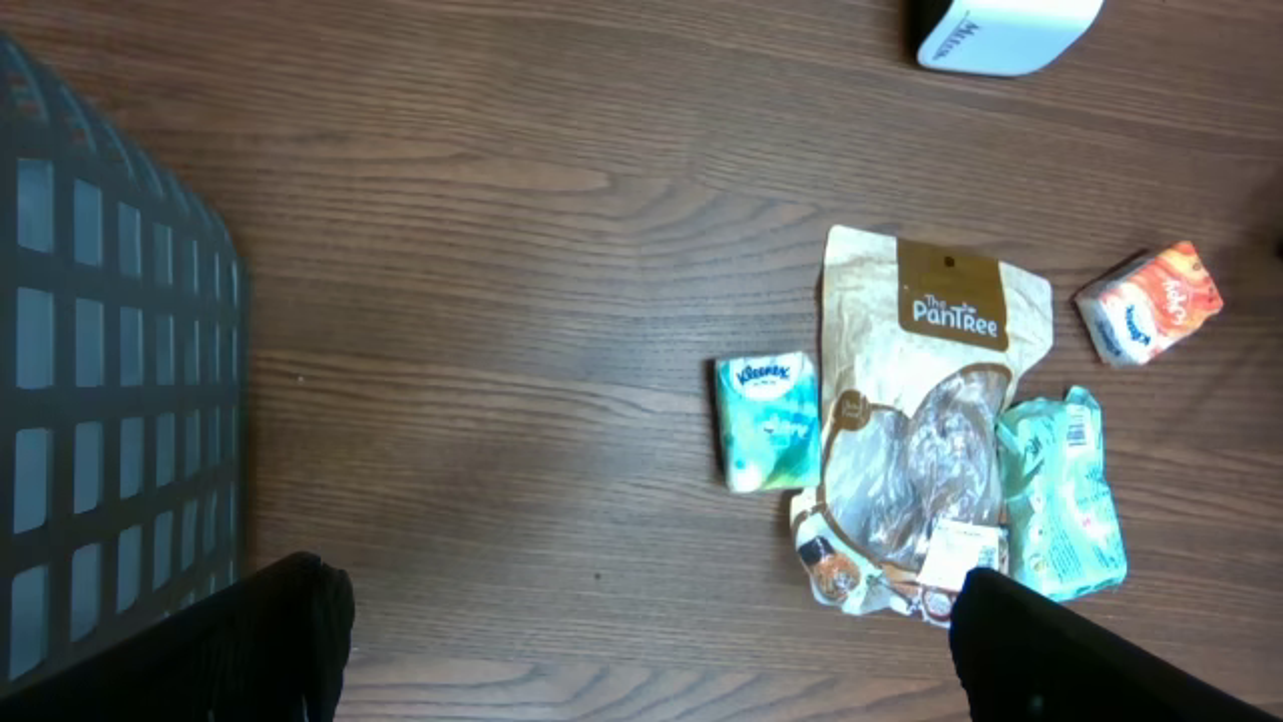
Q1. Shifting my gaze from the teal packet near (1059,498) to the green tissue packet near (764,420) in this shot, do my eyes move left or right?
A1. left

Q2. With a horizontal ruler's zero at the left edge of the photo, which has the larger reading, the teal packet near (1059,498) or the green tissue packet near (764,420)?
A2. the teal packet

Q3. If the image is turned a quarter turn clockwise, does the brown pouch end up lower or higher than the small orange packet near (1149,303)?
A3. higher

Q4. After swapping the brown pouch with the small orange packet near (1149,303), is the brown pouch on the right or left side of the small orange packet near (1149,303), as seen by the camera?
A4. right

